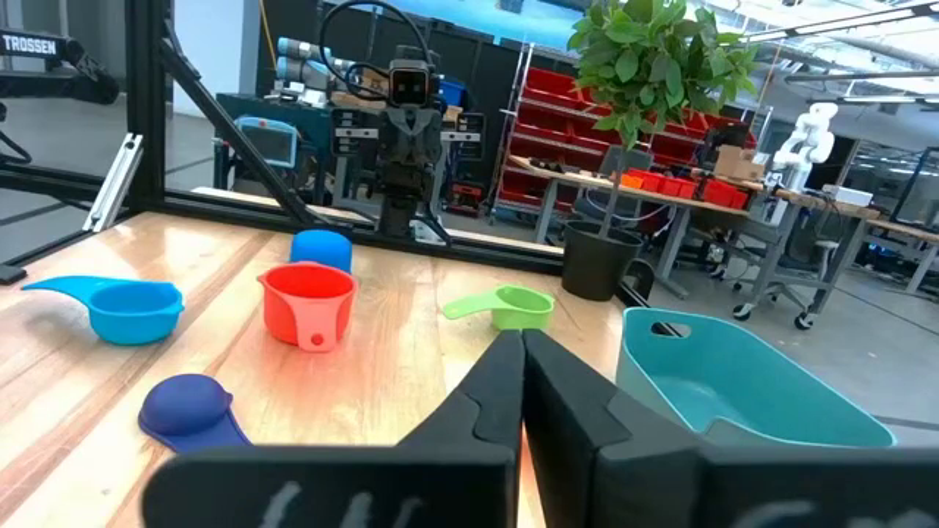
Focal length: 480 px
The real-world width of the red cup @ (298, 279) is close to 7.6 cm.
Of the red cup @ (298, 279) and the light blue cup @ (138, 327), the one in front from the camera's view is the light blue cup.
